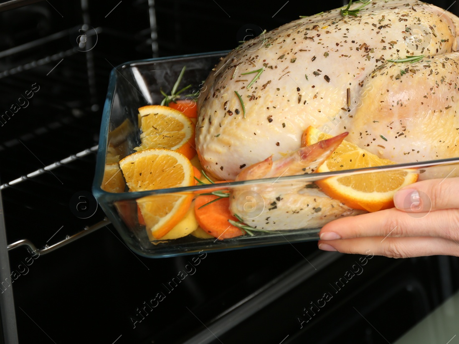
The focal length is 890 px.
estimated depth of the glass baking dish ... 66.8 cm.
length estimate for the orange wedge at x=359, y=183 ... 6.5 cm.
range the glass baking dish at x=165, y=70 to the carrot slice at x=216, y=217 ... 16.8 cm.
